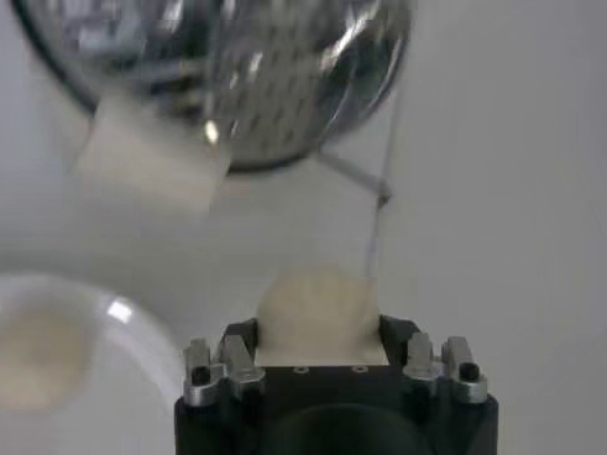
the depth at the spot at (570, 275), in m? No need to be exact. Answer in a sentence.
Answer: The camera is 0.83 m from the spot at (570, 275).
the depth at the spot at (47, 271), in m? No need to be exact. Answer in a sentence.
Answer: The camera is 0.40 m from the spot at (47, 271).
the depth at the spot at (423, 155), in m? No need to be exact. Answer in a sentence.
Answer: The camera is 0.67 m from the spot at (423, 155).
the depth at the spot at (15, 352), in m? No need to be exact. Answer in a sentence.
Answer: The camera is 0.37 m from the spot at (15, 352).
the depth at the spot at (33, 302), in m? No need to be exact. Answer in a sentence.
Answer: The camera is 0.38 m from the spot at (33, 302).
